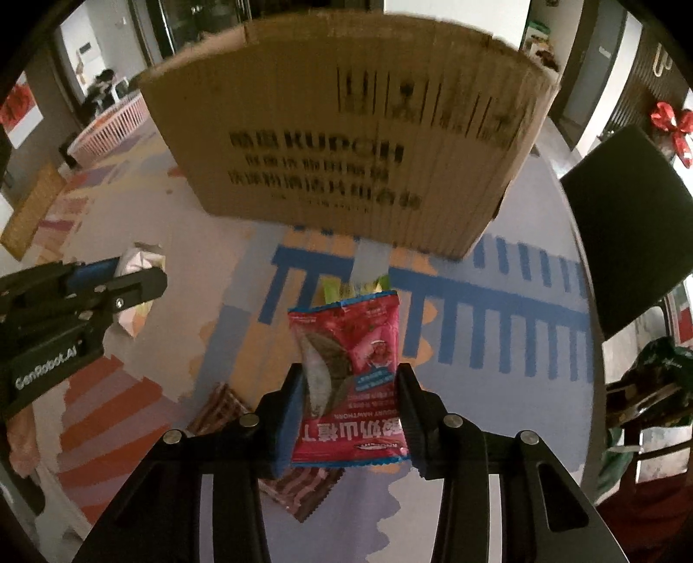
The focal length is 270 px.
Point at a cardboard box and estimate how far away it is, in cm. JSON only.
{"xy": [383, 127], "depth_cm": 10.6}
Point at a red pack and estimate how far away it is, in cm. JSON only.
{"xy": [347, 341], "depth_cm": 11.3}
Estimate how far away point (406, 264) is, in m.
0.192
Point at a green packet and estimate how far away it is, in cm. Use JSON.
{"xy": [335, 290], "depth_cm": 17.4}
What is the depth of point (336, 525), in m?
0.119
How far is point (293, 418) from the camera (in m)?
0.087
